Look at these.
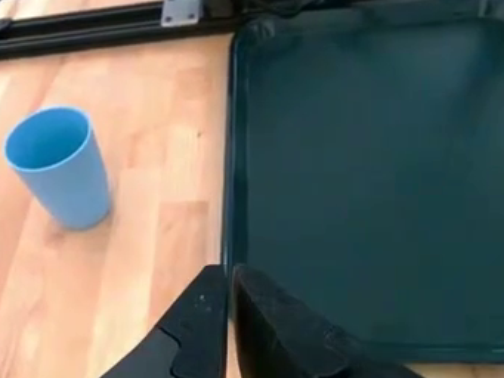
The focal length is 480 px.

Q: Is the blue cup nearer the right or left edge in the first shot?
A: left
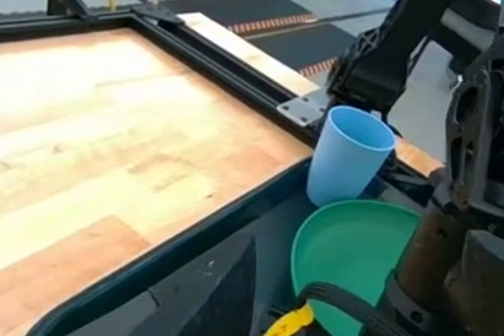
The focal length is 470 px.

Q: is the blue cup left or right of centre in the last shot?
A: right
